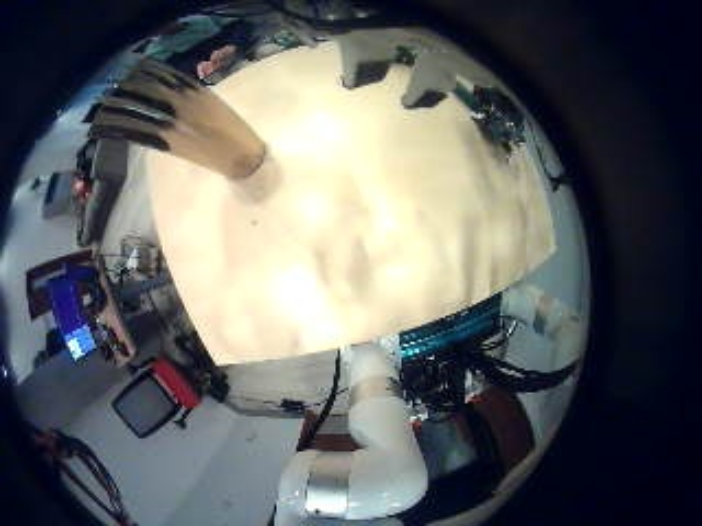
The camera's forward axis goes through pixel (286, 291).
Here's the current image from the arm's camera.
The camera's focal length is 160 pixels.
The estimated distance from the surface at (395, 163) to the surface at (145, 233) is 2.113 metres.
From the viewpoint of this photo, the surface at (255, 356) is 0.389 metres away.
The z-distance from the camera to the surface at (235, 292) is 0.351 metres.
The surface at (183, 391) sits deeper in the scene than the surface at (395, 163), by 0.825 metres.
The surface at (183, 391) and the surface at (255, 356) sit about 1.168 metres from each other.
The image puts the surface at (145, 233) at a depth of 1.341 metres.
